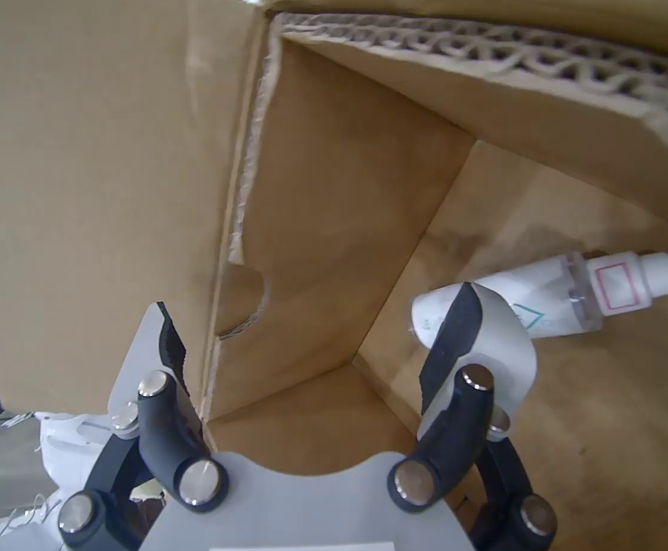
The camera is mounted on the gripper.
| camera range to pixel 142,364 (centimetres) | 9.1 |
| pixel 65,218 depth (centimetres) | 12.5 |
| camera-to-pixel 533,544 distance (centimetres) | 6.4 |
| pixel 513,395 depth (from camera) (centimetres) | 8.1 |
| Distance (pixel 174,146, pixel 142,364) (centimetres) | 9.5 |
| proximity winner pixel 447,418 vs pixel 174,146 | pixel 447,418 |
